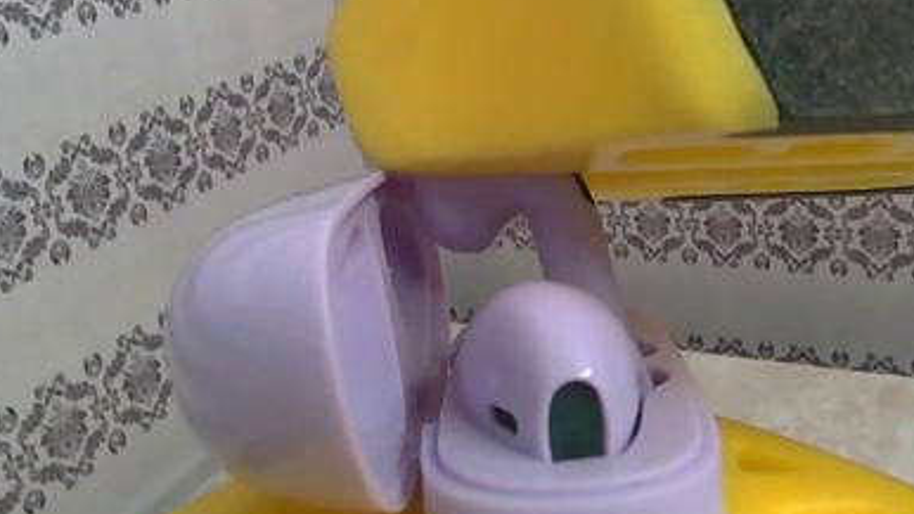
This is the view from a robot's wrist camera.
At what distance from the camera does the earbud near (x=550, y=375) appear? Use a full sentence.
The camera sees the earbud near (x=550, y=375) at a depth of 6 cm.
